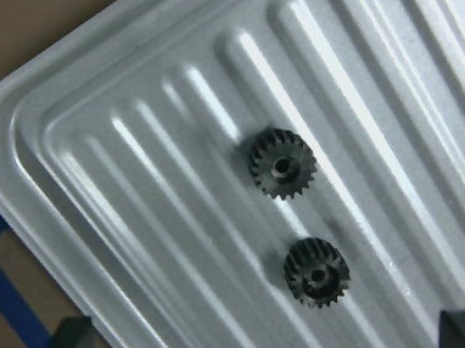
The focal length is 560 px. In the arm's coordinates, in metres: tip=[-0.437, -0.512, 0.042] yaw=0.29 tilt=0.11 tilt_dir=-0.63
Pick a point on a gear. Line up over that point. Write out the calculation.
Gear: at (317, 270)
Spot straight below the gripper: (247, 266)
Offset right in the picture ≈ 0.024 m
Offset up in the picture ≈ -0.001 m
Picture right, in the arm's axes = (cos(yaw), sin(yaw)) = (cos(0.29), sin(0.29)) = (0.958, 0.286)
Picture up, in the arm's axes = (-sin(yaw), cos(yaw)) = (-0.286, 0.958)
Move = offset right * picture right + offset up * picture up = 0.024 * (0.958, 0.286) + (-0.001) * (-0.286, 0.958) = (0.023, 0.006) m
Goal = tip + move = (-0.437, -0.512) + (0.023, 0.006) = (-0.414, -0.506) m
Length of the move = sqrt(0.023^2 + 0.006^2) = 0.024 m
Already lined up (within 0.02 m)? 0.024 >= 0.02, so no
